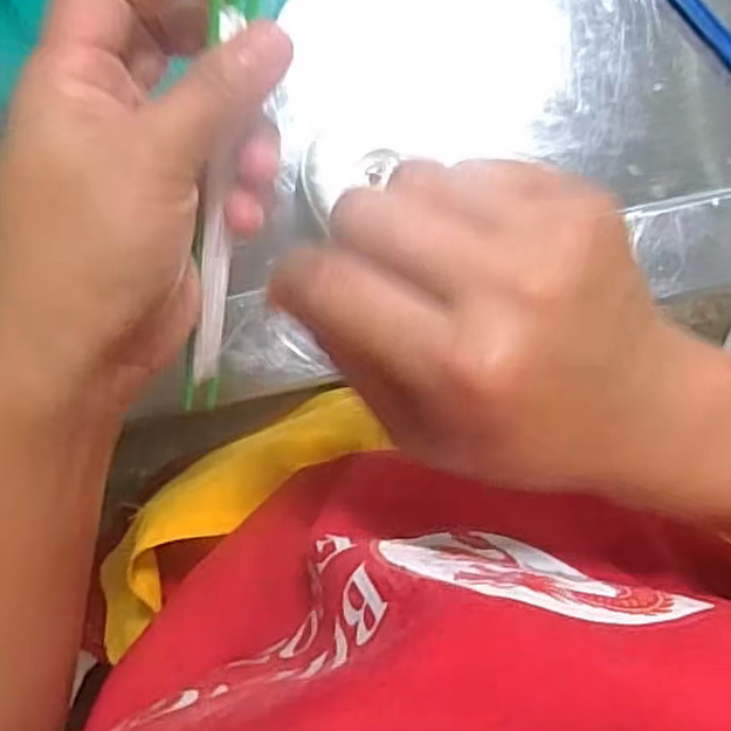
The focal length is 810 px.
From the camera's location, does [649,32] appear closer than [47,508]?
No

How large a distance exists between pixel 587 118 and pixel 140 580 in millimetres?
325

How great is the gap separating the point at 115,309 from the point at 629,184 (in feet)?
1.031

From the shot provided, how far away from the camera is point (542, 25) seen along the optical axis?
44.3 cm

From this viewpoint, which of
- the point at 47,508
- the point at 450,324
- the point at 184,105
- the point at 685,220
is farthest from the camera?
the point at 685,220

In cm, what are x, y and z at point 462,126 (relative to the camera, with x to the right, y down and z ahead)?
(5.5, -13.4, 44.3)

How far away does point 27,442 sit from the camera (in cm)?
22.8

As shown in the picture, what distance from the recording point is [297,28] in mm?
433

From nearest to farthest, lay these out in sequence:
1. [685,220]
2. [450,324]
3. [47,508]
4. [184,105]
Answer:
1. [450,324]
2. [184,105]
3. [47,508]
4. [685,220]

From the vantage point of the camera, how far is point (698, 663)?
170 millimetres

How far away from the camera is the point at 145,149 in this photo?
0.694ft

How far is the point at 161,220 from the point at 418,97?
0.264m

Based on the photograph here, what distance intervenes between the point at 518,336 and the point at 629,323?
0.135ft

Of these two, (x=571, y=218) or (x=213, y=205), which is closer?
(x=571, y=218)

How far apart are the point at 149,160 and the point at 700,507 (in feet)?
0.582

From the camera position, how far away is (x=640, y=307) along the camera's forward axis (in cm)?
20.7

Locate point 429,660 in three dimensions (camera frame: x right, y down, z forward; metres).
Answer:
(0.013, 0.057, 0.160)

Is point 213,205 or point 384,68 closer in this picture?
point 213,205

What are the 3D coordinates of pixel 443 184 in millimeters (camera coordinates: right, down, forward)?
(20, -46, 203)

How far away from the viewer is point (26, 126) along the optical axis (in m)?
0.214

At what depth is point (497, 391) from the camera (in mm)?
182

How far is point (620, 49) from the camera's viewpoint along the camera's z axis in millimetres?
437

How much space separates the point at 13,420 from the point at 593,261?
15.6 cm
